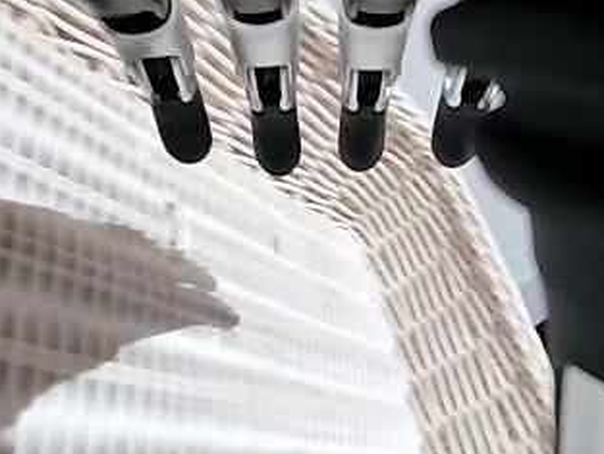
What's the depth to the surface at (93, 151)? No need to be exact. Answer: Roughly 17 cm.
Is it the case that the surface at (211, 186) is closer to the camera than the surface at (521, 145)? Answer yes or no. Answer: No.
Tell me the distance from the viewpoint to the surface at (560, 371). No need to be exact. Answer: Roughly 7 cm.
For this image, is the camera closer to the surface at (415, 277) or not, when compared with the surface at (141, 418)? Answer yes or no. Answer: No.
